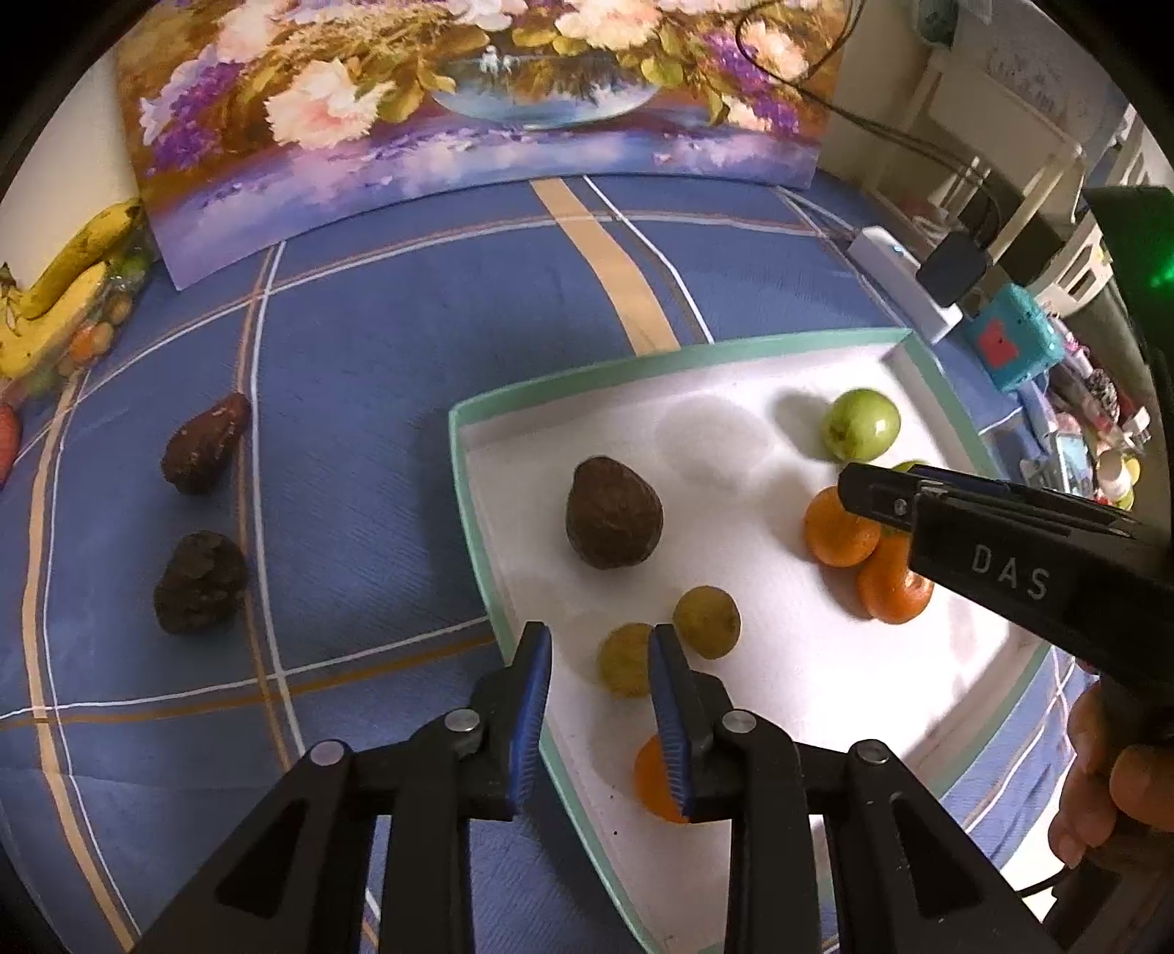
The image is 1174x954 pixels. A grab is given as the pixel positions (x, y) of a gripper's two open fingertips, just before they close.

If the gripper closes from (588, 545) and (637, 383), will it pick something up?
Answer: No

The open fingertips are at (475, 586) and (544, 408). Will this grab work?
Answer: No

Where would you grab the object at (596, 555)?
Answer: [[535, 511], [676, 523]]

